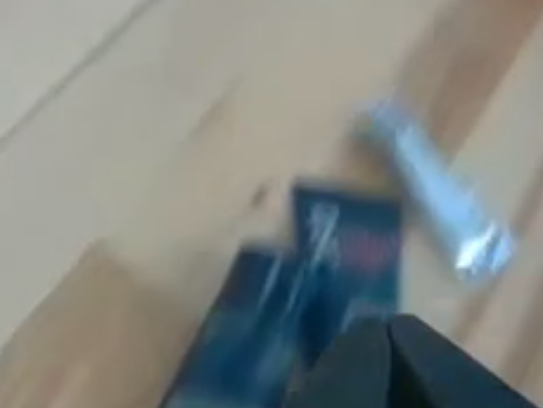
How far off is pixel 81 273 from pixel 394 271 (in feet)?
0.354

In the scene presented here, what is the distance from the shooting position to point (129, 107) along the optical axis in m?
0.271

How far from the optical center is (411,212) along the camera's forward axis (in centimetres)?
30.1

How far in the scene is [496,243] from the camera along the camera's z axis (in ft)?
1.020

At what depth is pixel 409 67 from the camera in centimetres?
32.3

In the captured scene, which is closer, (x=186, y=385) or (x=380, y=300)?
(x=186, y=385)

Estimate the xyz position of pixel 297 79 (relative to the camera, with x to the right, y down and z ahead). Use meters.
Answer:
(0.011, -0.048, 0.301)

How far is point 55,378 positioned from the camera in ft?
0.774

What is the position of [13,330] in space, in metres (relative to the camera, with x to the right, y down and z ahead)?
(-0.077, 0.038, 0.236)

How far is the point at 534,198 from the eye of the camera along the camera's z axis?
0.327 meters

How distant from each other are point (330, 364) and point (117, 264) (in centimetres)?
17.7

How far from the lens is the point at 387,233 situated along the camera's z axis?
28.3cm

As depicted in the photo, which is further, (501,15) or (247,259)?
(501,15)

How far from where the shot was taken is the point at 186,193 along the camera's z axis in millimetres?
269

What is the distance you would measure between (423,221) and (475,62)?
3.32 inches

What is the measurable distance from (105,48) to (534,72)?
7.71 inches

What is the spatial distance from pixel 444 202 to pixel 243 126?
8.5 centimetres

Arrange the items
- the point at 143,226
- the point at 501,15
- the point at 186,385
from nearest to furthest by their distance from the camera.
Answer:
the point at 186,385 < the point at 143,226 < the point at 501,15

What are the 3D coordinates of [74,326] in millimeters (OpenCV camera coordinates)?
(-61, 38, 242)

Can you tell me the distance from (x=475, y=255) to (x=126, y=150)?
0.466 ft

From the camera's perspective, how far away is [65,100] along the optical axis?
26.3 cm

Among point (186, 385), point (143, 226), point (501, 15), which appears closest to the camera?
point (186, 385)
